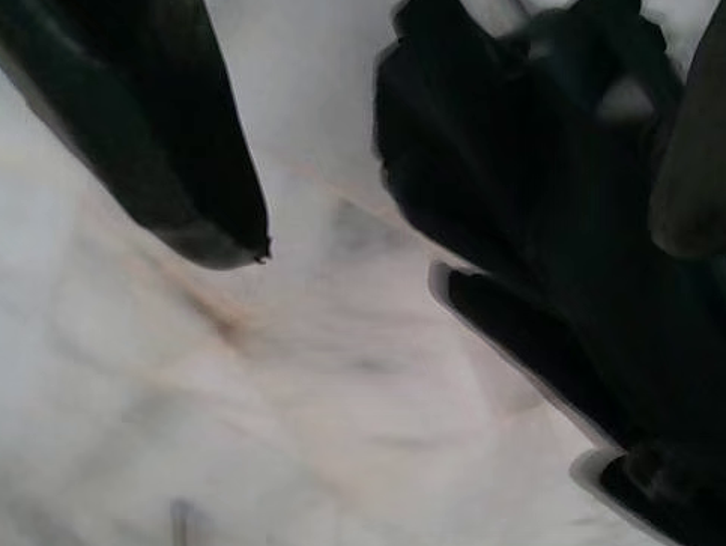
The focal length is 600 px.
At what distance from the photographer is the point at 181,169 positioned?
6.9 centimetres

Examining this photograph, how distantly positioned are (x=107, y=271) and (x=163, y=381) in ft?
0.59

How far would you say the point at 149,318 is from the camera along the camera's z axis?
859 millimetres

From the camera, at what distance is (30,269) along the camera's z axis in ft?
2.74

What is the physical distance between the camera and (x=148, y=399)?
912 millimetres

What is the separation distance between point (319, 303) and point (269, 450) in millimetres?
285

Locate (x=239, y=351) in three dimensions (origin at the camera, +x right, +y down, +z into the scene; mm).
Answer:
(-178, 115, 889)

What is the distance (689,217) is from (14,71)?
8.9 centimetres

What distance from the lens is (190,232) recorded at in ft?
0.26

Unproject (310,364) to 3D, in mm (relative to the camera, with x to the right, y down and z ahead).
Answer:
(-77, 138, 908)

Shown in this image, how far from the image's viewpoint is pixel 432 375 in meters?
0.93

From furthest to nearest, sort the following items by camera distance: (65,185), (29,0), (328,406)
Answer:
(328,406) > (65,185) > (29,0)

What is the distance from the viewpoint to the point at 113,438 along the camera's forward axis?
934 millimetres

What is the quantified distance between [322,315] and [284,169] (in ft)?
0.72

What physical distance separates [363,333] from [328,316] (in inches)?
2.27

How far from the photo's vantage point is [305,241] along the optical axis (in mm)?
820

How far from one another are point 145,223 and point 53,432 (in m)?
0.98

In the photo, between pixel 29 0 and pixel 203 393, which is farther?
pixel 203 393

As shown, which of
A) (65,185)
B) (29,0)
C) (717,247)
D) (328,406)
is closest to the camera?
(29,0)

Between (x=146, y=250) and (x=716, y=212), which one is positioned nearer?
(x=716, y=212)

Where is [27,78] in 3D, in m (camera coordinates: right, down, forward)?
(-0.036, -0.021, 0.069)

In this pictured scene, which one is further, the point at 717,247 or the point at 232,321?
the point at 232,321

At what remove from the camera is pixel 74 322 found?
859 millimetres
